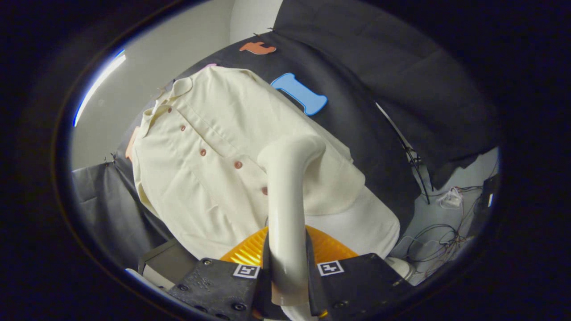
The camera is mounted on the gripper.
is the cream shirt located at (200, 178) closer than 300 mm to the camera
Yes.
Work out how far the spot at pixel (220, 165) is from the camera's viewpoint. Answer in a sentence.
Its depth is about 236 mm.
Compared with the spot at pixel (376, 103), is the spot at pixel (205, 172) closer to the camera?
Yes.
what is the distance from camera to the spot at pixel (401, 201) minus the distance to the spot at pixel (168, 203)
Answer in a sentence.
The spot at pixel (401, 201) is 408 mm farther back.
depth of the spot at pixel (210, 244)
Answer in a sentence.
I'd say 214 mm.
